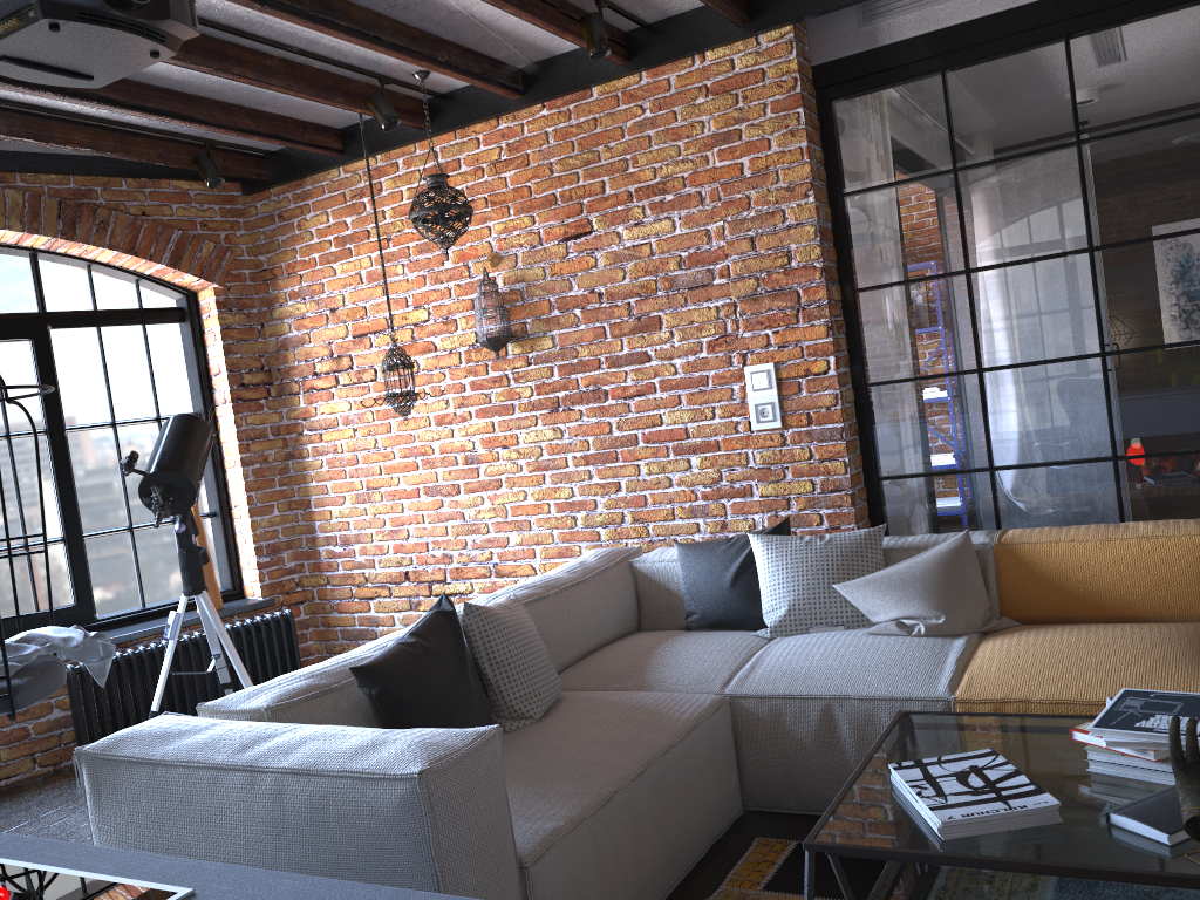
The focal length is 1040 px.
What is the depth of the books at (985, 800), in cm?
200.5
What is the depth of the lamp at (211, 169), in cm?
481.2
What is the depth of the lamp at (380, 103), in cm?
428.8
